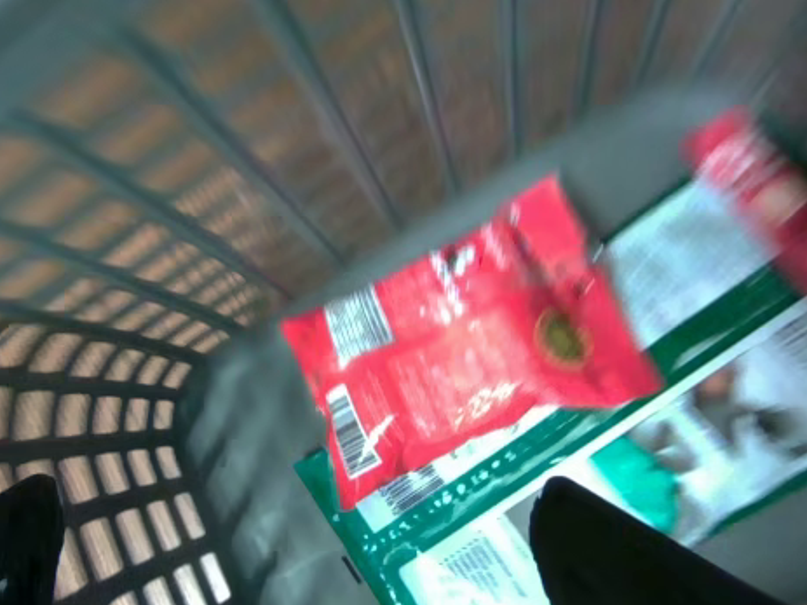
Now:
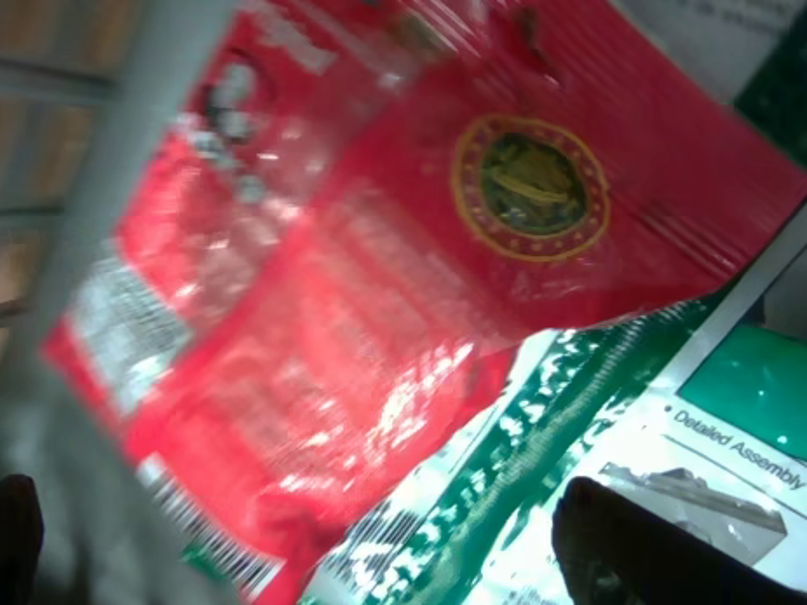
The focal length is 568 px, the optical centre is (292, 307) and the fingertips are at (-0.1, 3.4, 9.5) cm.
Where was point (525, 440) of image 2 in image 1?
[514, 462]
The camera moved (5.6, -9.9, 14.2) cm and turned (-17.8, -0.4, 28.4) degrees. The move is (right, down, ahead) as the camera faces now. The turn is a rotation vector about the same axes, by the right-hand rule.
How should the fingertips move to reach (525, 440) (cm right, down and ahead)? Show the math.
Same point in image 1: (514, 462)
Lens distortion: small
Corrected for the turn = (514, 462) rotated by (17.8, 0.4, -28.4) degrees = (521, 165)
Shift in y = 165 - 440 = -275 px
Pixels from centre = 165 - 307 = -142 px
Depth = (focal length * move down - pixels from centre * move ahead) / shift = (568 * (-9.9) - (-142) * 14.2) / (-275) = (-5623.2 - (-2016.4)) / (-275) = -3606.8 / (-275) = 13.1 cm
Right of the camera = (x - centre x) * depth / focal length = (525 - 292) * 13.1 / 568 = 5.4 cm
Down from the camera = (y - centre y) * depth / focal length = (440 - 307) * 13.1 / 568 = 3.1 cm
From the fingertips = (right, down, depth) - fingertips = (5.4, 3.1, 13.1) - (-0.1, 3.4, 9.5) = (5.5, -0.3, 3.6) cm
Is that point where the fingertips would close? no
